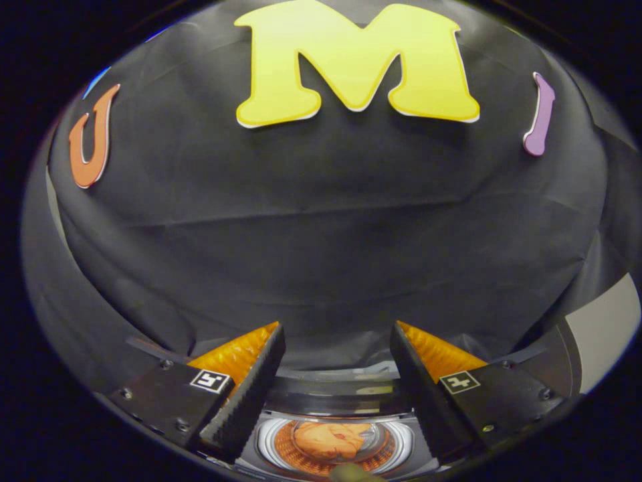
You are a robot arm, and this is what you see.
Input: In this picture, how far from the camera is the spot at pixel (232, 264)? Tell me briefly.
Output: Maybe 42.7 cm.
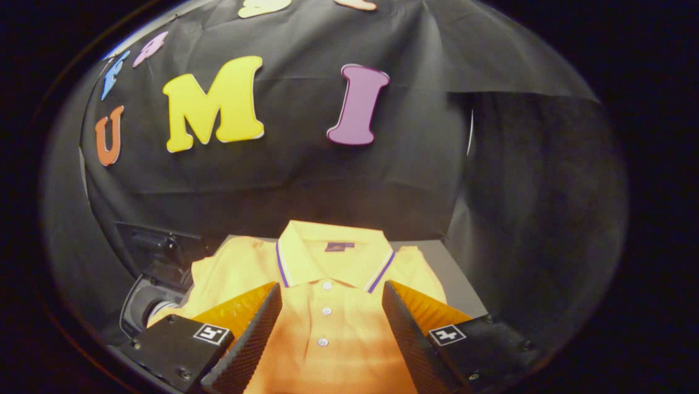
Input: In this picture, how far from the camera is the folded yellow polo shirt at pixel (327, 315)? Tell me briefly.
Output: Maybe 14.8 cm.
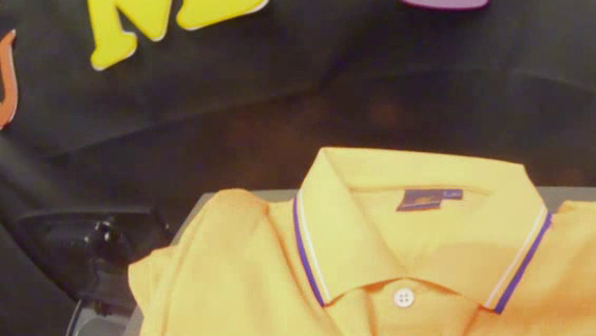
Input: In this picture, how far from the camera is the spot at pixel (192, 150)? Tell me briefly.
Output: Maybe 64.4 cm.
